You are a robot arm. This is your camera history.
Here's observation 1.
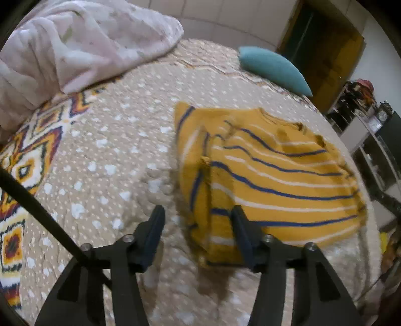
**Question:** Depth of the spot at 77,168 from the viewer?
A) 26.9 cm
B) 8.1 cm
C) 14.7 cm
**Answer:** C

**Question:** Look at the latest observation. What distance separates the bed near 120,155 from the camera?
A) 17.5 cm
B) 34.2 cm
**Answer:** A

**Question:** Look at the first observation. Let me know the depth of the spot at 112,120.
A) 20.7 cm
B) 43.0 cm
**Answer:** A

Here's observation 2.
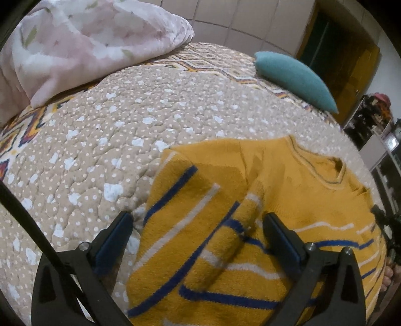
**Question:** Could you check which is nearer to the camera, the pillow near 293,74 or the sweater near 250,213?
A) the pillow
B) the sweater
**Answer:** B

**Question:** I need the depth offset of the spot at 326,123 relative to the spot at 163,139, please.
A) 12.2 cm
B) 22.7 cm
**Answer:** B

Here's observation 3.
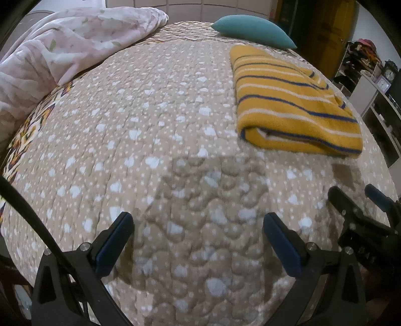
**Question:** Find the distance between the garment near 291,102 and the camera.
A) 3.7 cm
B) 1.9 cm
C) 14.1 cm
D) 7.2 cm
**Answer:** C

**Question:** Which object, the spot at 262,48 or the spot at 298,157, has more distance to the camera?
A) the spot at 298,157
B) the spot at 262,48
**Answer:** B

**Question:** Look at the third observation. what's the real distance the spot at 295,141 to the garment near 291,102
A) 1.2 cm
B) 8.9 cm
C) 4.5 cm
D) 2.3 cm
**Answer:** C

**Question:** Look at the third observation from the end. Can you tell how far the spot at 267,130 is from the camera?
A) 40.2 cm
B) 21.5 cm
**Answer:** B

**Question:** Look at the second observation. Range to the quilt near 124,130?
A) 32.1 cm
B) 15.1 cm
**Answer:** B

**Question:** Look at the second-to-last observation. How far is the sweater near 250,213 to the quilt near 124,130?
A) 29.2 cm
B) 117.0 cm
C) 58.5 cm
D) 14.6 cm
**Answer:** D

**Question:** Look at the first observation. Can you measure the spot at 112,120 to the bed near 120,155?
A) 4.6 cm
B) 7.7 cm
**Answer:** B

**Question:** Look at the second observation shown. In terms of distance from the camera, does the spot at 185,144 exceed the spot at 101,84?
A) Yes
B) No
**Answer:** B

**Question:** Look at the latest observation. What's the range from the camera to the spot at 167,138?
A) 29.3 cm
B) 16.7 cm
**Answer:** B

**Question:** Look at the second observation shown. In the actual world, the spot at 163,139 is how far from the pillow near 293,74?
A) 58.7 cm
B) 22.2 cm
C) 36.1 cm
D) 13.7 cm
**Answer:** A

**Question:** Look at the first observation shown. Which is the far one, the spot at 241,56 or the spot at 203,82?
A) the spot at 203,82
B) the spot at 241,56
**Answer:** B

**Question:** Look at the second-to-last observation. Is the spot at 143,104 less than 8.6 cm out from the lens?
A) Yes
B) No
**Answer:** B

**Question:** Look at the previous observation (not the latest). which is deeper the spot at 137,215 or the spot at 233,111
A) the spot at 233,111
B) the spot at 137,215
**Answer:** A

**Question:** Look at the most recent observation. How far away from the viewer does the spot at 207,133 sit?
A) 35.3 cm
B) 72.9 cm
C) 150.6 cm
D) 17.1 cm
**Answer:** D

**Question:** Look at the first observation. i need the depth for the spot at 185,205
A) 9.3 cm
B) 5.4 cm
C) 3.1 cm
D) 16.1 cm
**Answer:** D

